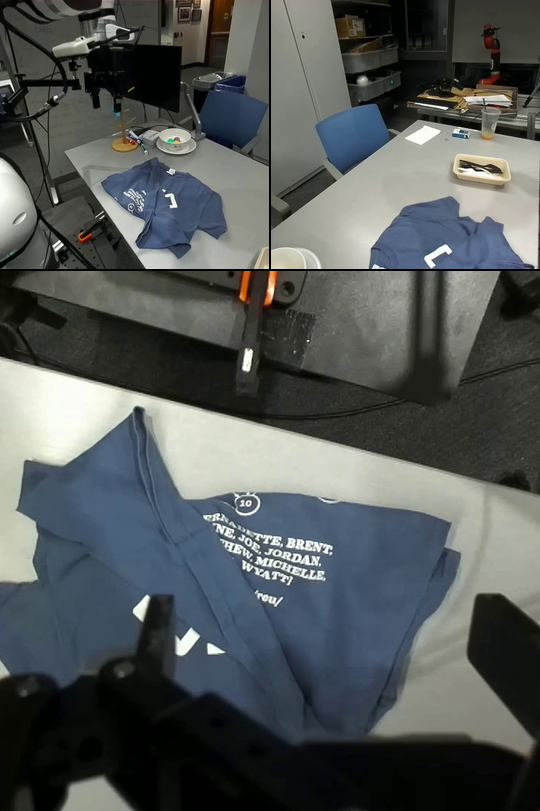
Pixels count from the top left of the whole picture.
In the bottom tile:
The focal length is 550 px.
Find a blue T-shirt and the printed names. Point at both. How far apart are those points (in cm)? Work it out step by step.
Blue T-shirt: pixel (182, 571), depth ≈ 58.0 cm
Printed names: pixel (276, 554), depth ≈ 57.3 cm
Offset in the image plane ≈ 10.0 cm
Depth offset = 58.0 - 57.3 = 0.7 cm
Distance = sqrt(offset in the image plane^2 + depth offset^2) = sqrt(10.0^2 + 0.7^2) = 10.0 cm
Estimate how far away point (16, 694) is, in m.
0.105
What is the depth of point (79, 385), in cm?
56.4
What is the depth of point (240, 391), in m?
0.495
